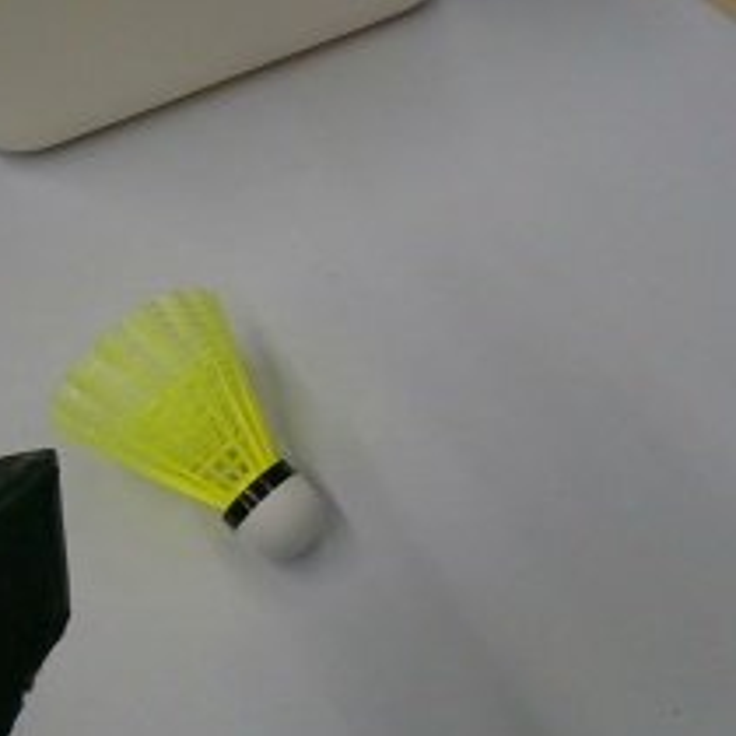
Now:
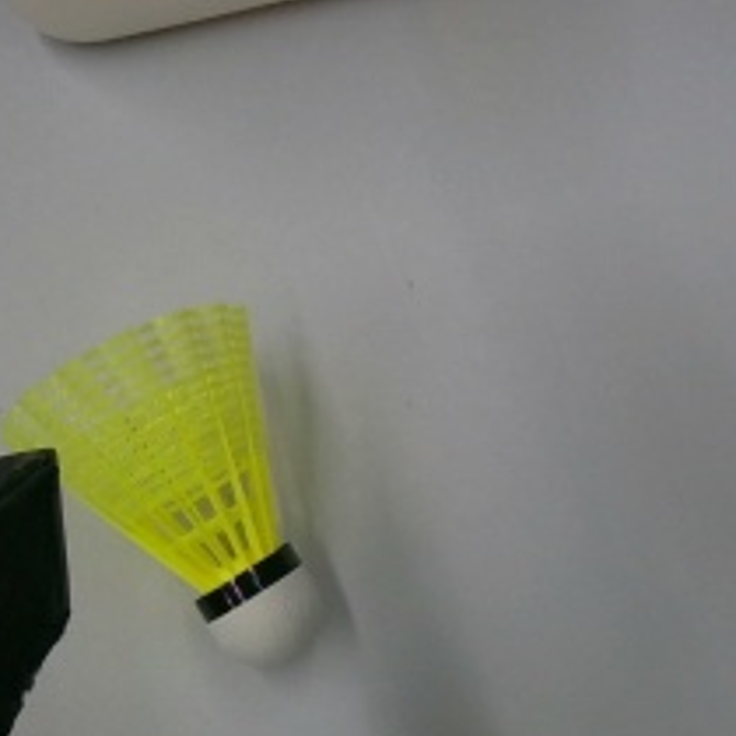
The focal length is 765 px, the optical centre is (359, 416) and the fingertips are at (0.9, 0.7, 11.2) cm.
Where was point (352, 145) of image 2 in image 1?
[264, 186]
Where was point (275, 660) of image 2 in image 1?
[292, 552]
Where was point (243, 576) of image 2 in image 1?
[254, 484]
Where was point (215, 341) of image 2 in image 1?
[202, 313]
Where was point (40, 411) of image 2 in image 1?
[83, 380]
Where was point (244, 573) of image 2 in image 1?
[254, 483]
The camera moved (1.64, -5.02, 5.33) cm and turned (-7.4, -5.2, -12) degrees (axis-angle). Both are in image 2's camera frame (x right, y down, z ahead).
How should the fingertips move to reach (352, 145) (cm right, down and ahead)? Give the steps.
Match in image 1: (264, 186)
Lens distortion: small
Corrected for the turn = (264, 186) rotated by (7.4, 5.2, 12) degrees = (393, 67)
Disparity in y = 67 - 145 = -78 px
Pixels from centre = 67 - 416 = -349 px
Depth = (focal length * move down - pixels from centre * move ahead) / disparity = (765 * (-5.02) - (-349) * 5.33) / (-78) = (-3840.3 - (-1860.17)) / (-78) = -1980.13 / (-78) = 25.4 cm
Right of the camera = (x - centre x) * depth / focal length = (352 - 359) * 25.4 / 765 = -0.2 cm
Down from the camera = (y - centre y) * depth / focal length = (145 - 416) * 25.4 / 765 = -9.0 cm
Offset = (right, down, depth) - fingertips = (-0.2, -9.0, 25.4) - (0.9, 0.7, 11.2) = (-1.1, -9.7, 14.2) cm
Between the fingers? no
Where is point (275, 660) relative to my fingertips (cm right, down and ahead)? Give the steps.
Match in image 1: (292, 552)
Lens distortion: small
Corrected for the turn = (292, 552) rotated by (7.4, 5.2, 12) degrees = (346, 443)
Disparity in y = 443 - 660 = -217 px
Pixels from centre = 443 - 416 = 27 px
Depth = (focal length * move down - pixels from centre * move ahead) / disparity = (765 * (-5.02) - 27 * 5.33) / (-217) = (-3840.3 - 143.91) / (-217) = -3984.21 / (-217) = 18.4 cm
Right of the camera = (x - centre x) * depth / focal length = (275 - 359) * 18.4 / 765 = -2.0 cm
Down from the camera = (y - centre y) * depth / focal length = (660 - 416) * 18.4 / 765 = 5.9 cm
Offset = (right, down, depth) - fingertips = (-2.0, 5.9, 18.4) - (0.9, 0.7, 11.2) = (-2.9, 5.2, 7.2) cm
Between the fingers? no
